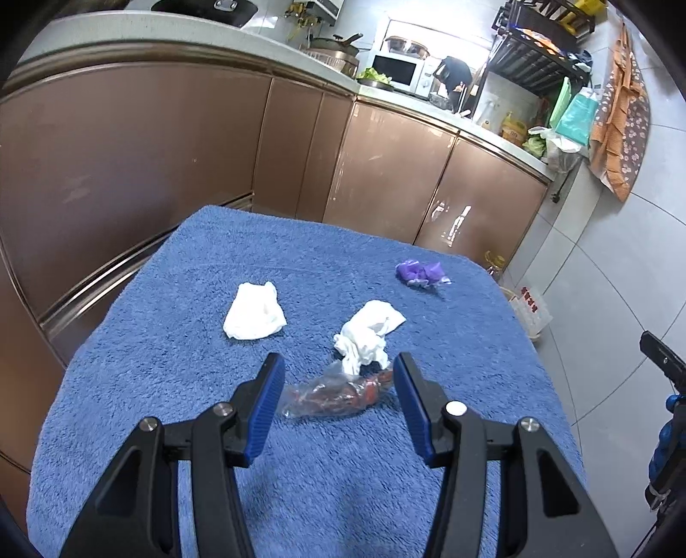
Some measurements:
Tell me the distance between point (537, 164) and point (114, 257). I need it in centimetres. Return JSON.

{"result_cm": 130.8}

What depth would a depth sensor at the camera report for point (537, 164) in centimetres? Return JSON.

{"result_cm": 74.6}

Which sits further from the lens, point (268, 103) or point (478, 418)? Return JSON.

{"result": "point (268, 103)"}

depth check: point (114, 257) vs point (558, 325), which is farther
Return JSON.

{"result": "point (558, 325)"}

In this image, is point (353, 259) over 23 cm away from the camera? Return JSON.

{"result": true}

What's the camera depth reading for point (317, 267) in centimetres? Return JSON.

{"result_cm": 35.4}

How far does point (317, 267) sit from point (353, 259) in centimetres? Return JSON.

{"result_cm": 6.3}

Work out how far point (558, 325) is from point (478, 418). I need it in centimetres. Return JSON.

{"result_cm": 96.8}

